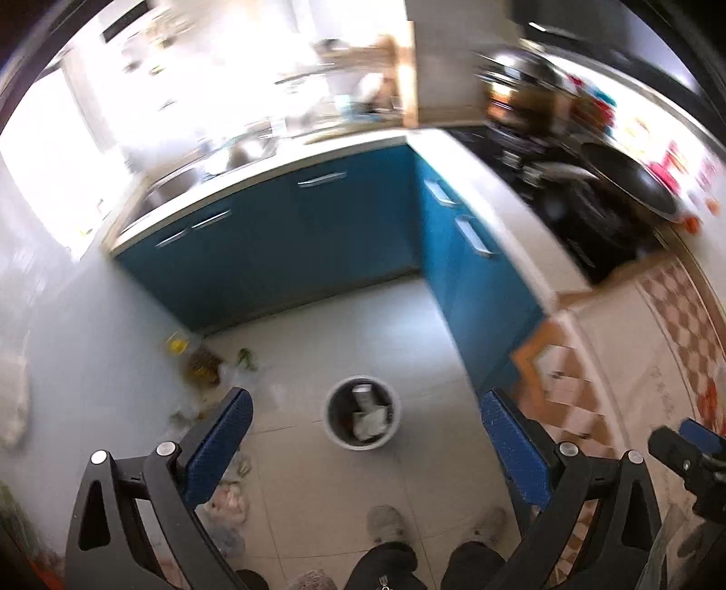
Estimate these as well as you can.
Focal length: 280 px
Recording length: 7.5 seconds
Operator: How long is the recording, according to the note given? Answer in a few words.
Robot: 7.5 seconds
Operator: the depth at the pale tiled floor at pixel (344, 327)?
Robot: Relative to the camera, the pale tiled floor at pixel (344, 327) sits at a depth of 50.8 inches.
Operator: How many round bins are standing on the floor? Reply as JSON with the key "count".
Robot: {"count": 1}
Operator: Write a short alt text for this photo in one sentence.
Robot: A wide-angle view looking down into a kitchen with blue cabinets and a pale counter.
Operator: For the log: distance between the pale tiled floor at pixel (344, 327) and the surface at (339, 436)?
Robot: Straight-line distance, the pale tiled floor at pixel (344, 327) to the surface at (339, 436): 22.6 inches.
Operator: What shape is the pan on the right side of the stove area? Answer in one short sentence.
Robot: The pan is round.
